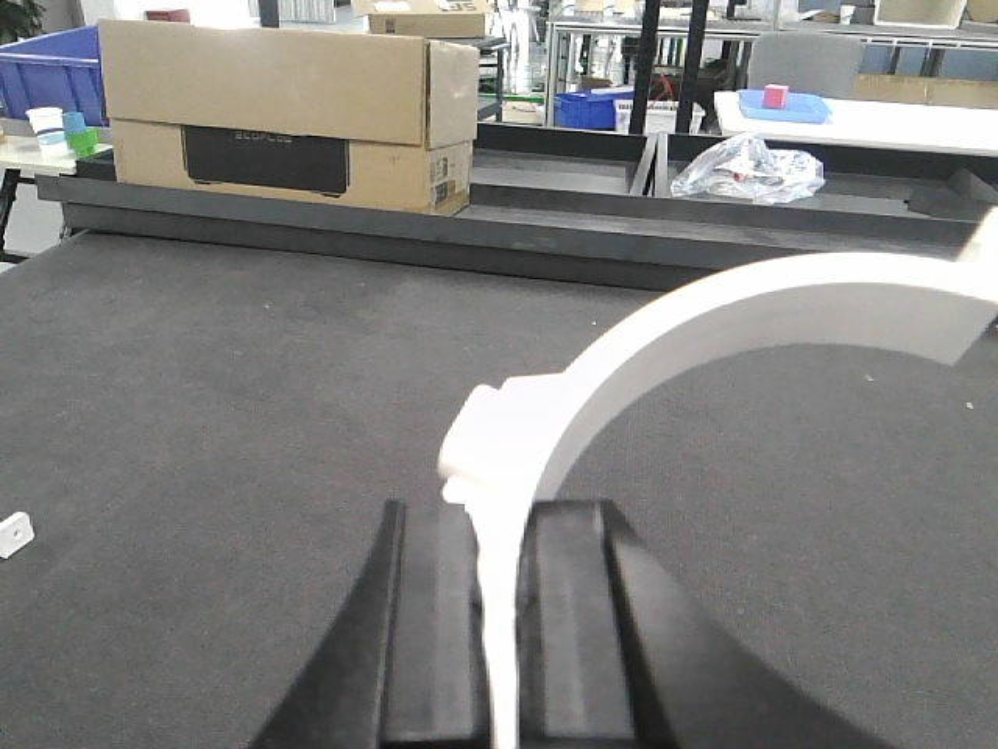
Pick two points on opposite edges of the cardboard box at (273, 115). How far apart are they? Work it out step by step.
Actual size ≈ 51.5 cm
Edge pixels: (106, 104), (474, 129)
Size in the image = √((474 − 106)² + (129 − 104)²) = 369 px
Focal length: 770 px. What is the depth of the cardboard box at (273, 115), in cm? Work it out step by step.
Distance from the camera = focal length × actual size ÷ size in the image = 770 × 51.5 ÷ 369 = 107.5 cm
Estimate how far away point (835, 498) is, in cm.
65.0
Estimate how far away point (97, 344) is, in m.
0.866
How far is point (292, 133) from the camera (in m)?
1.049
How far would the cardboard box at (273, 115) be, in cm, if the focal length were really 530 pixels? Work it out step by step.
Distance from the camera = focal length × actual size ÷ size in the image = 530 × 51.5 ÷ 369 = 74.0 cm
